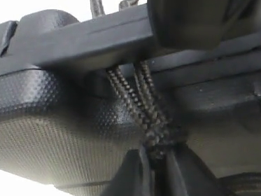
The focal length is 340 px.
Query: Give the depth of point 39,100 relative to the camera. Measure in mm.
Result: 131 millimeters
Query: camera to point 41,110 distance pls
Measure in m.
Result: 0.131 meters
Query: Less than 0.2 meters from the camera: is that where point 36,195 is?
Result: no
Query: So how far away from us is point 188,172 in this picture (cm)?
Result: 9.3 centimeters
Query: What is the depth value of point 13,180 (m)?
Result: 0.402 meters
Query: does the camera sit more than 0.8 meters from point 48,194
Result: no
